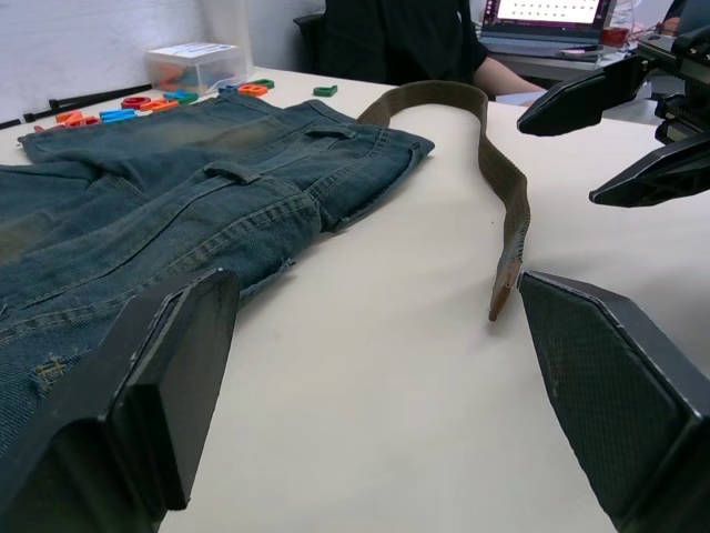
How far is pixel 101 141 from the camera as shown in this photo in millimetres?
469

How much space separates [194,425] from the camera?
0.072m

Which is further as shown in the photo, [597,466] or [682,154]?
[682,154]

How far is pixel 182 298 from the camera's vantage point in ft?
0.246

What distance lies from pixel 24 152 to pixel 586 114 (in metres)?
0.528

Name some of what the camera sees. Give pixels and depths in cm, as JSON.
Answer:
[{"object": "person", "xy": [421, 39], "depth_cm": 89.3}]

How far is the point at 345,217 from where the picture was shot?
33.5cm

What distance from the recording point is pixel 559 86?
26.5 cm

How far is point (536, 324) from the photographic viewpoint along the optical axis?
0.319ft

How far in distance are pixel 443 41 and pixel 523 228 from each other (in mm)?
787

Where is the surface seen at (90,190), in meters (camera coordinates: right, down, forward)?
(-0.218, -0.064, 0.360)

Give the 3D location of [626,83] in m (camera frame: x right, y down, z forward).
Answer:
(0.162, -0.109, 0.255)

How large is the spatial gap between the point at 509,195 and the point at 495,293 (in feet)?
0.436

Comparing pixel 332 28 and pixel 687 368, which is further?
pixel 332 28

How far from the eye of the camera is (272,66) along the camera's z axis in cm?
89.4

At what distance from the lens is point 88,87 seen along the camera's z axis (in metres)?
0.626

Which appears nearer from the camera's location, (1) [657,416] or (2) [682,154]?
(1) [657,416]

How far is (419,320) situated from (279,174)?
18.6cm
